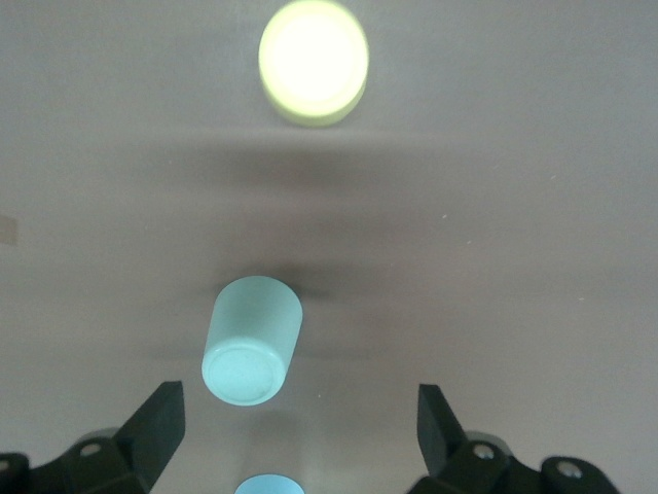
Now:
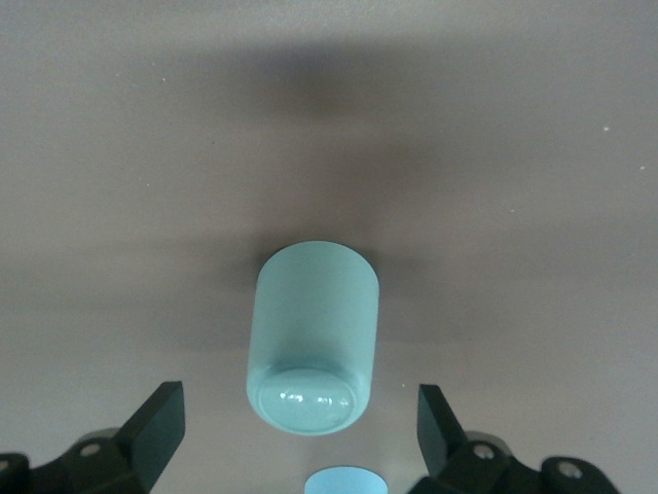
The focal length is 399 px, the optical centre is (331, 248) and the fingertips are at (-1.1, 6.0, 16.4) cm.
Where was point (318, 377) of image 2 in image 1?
[253, 359]
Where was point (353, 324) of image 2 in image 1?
[279, 329]
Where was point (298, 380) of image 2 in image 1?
[240, 359]
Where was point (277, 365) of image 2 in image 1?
[225, 348]
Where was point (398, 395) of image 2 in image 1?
[314, 404]
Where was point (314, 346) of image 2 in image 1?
[254, 336]
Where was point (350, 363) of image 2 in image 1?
[274, 351]
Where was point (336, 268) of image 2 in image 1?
[273, 293]
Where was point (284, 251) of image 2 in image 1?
[237, 281]
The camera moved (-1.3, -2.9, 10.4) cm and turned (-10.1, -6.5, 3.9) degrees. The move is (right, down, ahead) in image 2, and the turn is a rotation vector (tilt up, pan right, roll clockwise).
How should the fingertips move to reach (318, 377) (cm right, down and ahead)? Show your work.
Same point in image 1: (253, 359)
Lens distortion: small
Corrected for the turn = (253, 359) rotated by (10.1, 6.5, -3.9) degrees = (306, 288)
Disparity in y = 288 − 377 = -89 px
Pixels from centre = 288 − 248 = 40 px
Depth = (focal length × move down − pixels from centre × move ahead) / disparity = (399 × (-2.9) − 40 × 10.4) / (-89) = (-1157.1 − 416) / (-89) = -1573.1 / (-89) = 17.7 cm
Right of the camera = (x − centre x) × depth / focal length = (318 − 331) × 17.7 / 399 = -0.6 cm
Down from the camera = (y − centre y) × depth / focal length = (377 − 248) × 17.7 / 399 = 5.7 cm
Offset = (right, down, depth) − fingertips = (-0.6, 5.7, 17.7) − (-1.1, 6.0, 16.4) = (0.5, -0.3, 1.3) cm
Between the fingers? maybe
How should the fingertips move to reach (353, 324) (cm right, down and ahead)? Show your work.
Same point in image 1: (279, 329)
Lens distortion: small
Corrected for the turn = (279, 329) rotated by (10.1, 6.5, -3.9) degrees = (328, 259)
Disparity in y = 259 − 324 = -65 px
Pixels from centre = 259 − 248 = 11 px
Depth = (focal length × move down − pixels from centre × move ahead) / disparity = (399 × (-2.9) − 11 × 10.4) / (-65) = (-1157.1 − 114.4) / (-65) = -1271.5 / (-65) = 19.6 cm
Right of the camera = (x − centre x) × depth / focal length = (353 − 331) × 19.6 / 399 = 1.1 cm
Down from the camera = (y − centre y) × depth / focal length = (324 − 248) × 19.6 / 399 = 3.7 cm
Offset = (right, down, depth) − fingertips = (1.1, 3.7, 19.6) − (-1.1, 6.0, 16.4) = (2.2, -2.3, 3.2) cm
Between the fingers? no
